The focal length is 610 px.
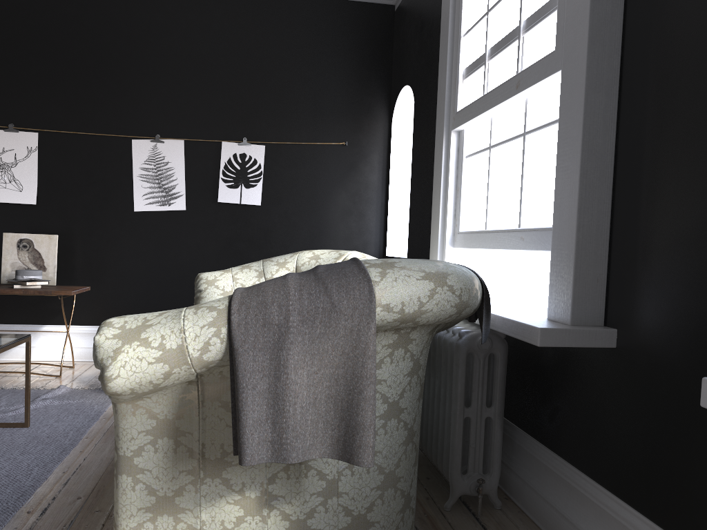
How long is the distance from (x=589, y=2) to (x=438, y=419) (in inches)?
74.9

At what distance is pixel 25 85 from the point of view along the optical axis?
547 cm

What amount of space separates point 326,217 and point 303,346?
439cm

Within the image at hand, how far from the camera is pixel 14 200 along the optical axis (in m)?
5.48

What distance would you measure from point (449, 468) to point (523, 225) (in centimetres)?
118

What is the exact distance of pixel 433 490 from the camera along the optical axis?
2.97 metres

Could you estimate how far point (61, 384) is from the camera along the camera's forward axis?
4740mm

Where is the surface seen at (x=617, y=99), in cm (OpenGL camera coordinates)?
(95, 64, -221)

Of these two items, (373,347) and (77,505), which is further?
(77,505)

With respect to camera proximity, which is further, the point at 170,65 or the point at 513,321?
the point at 170,65

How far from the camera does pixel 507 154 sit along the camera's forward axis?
3117mm

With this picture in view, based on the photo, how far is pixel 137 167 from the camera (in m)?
5.66

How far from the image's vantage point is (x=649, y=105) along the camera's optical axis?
2.05 metres

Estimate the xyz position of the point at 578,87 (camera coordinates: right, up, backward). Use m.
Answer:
(0.82, 0.69, -2.23)

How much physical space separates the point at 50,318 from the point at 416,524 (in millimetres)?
4341

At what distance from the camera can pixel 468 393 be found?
9.26 feet

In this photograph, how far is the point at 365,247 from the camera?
6.05 metres

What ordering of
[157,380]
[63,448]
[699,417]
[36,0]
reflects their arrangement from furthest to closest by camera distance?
[36,0] > [63,448] > [699,417] > [157,380]

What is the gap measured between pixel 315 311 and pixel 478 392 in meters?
1.33

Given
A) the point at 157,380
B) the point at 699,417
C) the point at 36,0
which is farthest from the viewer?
the point at 36,0

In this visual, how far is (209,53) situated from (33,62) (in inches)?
60.8

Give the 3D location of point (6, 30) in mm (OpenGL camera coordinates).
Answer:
(-3068, 2181, -5414)

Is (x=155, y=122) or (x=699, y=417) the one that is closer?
(x=699, y=417)
